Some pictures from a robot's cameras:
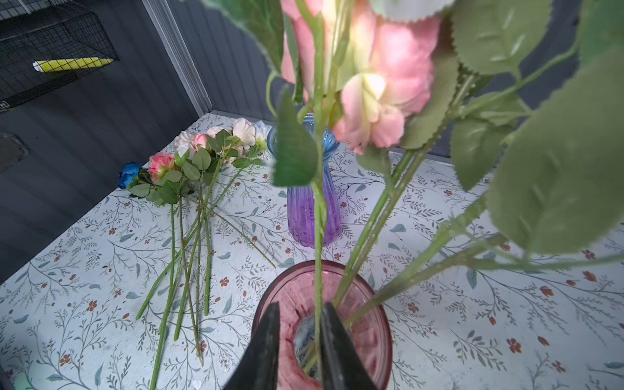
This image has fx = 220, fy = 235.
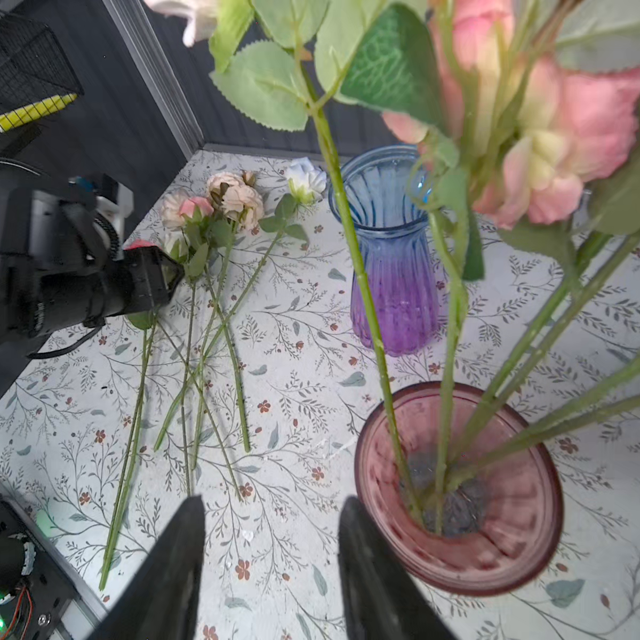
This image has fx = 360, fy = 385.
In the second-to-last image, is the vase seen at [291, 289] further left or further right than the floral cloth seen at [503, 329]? left
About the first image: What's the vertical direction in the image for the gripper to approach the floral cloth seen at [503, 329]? down
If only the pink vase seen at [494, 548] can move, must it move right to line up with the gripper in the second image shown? No
